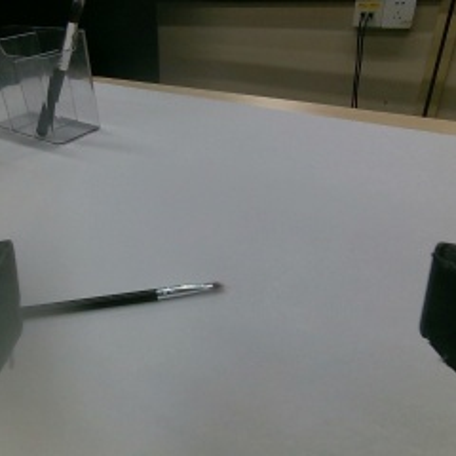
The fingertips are 8.4 centimetres off the work surface.
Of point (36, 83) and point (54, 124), point (36, 83) is higher.
